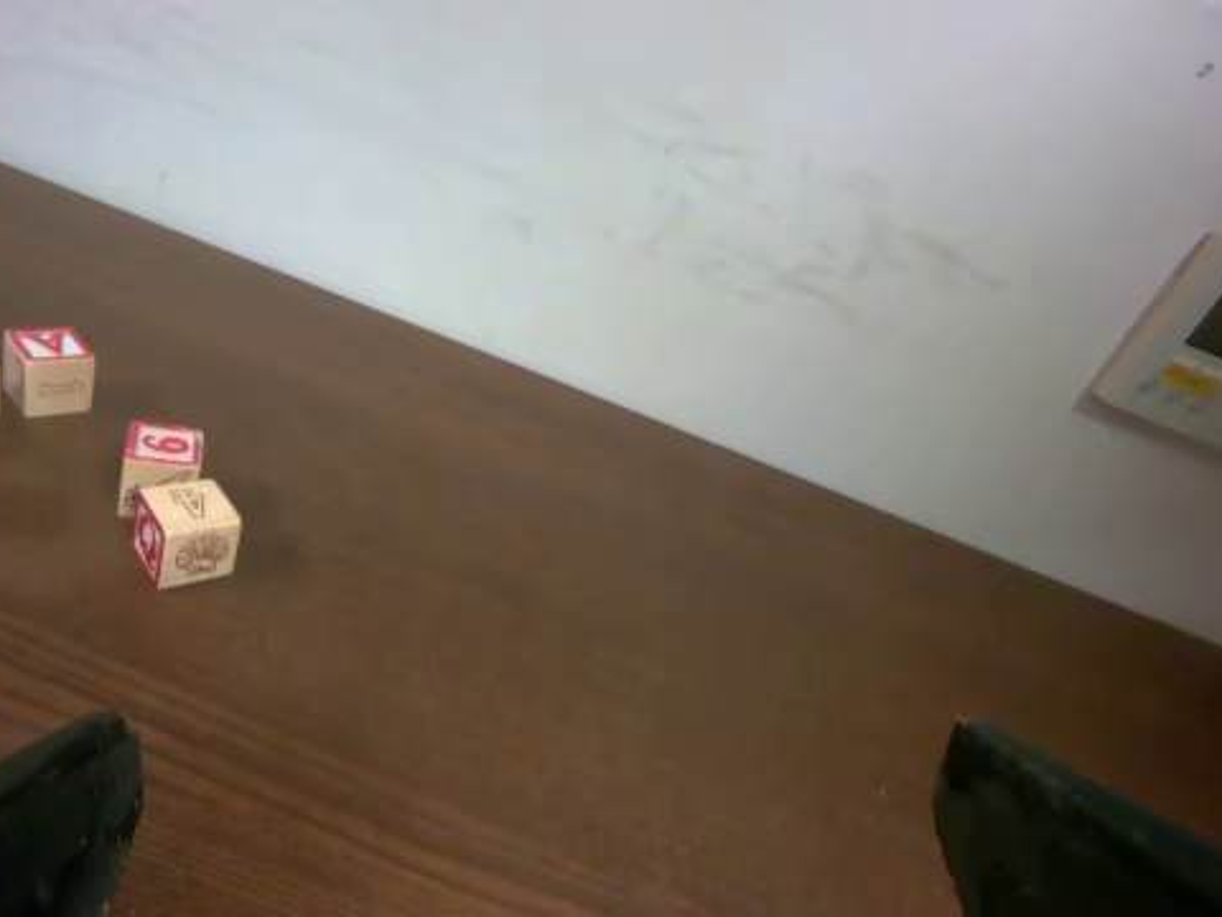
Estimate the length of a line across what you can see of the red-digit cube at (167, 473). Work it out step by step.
Real span ~ 2.9 cm
Edge pixels: (121, 466), (193, 478)
Span in the image = sqrt((193 - 121)**2 + (478 - 466)**2) = 73 px
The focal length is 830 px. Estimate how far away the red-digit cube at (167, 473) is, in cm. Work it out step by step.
Distance = focal length * real span / span in the image = 830 * 2.9 / 73 = 33.0 cm
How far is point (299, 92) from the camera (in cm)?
57.3
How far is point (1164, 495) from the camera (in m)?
0.62
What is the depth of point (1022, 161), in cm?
52.8
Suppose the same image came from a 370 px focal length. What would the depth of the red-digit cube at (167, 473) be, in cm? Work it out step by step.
Distance = focal length * real span / span in the image = 370 * 2.9 / 73 = 14.7 cm
